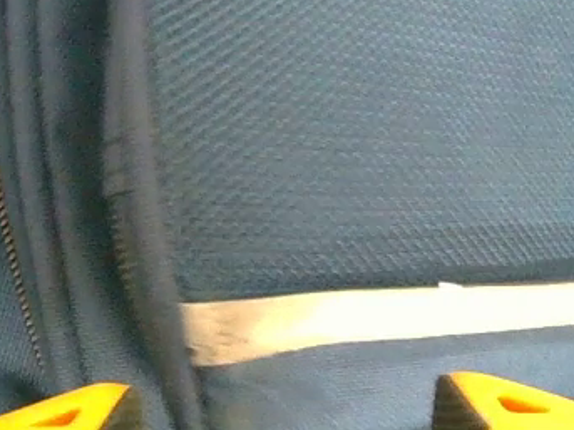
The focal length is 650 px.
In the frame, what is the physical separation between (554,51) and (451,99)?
3.8 cm

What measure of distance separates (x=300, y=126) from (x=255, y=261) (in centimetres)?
2.7

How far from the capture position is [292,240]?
123mm

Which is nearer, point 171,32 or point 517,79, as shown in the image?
point 171,32

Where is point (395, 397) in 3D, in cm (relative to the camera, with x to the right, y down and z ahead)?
(2.1, 3.5, 12.7)

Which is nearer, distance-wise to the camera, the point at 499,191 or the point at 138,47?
the point at 138,47

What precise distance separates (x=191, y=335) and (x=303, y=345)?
0.065 ft

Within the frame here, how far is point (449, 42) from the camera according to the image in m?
0.140

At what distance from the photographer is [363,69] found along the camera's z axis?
128 millimetres

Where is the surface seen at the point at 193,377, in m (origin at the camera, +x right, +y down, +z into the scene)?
(-0.016, 0.027, 0.113)

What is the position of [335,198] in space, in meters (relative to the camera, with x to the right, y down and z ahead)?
(0.009, -0.003, 0.127)

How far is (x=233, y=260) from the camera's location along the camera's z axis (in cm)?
11.7

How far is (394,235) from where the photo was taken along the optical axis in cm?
13.4

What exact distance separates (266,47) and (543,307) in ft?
0.267

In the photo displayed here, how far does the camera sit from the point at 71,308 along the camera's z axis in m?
0.122

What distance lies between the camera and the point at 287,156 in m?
0.121

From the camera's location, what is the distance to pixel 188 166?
0.112 metres

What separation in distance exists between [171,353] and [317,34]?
0.064 metres

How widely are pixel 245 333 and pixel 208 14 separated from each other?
5.6 centimetres

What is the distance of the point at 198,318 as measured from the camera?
111mm
